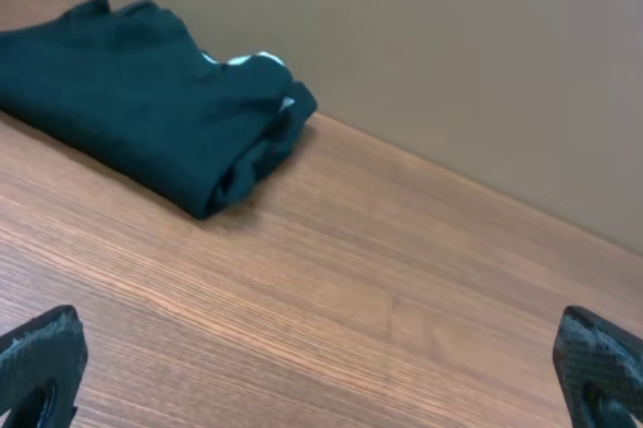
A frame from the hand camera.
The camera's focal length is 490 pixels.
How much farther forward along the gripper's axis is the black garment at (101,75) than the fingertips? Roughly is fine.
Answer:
Estimated 34 cm.
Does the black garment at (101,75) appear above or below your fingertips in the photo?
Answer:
The black garment at (101,75) appears above the fingertips in the photo.
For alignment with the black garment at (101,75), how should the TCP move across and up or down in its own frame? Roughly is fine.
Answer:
Go 19 cm to the left and 5 cm down.
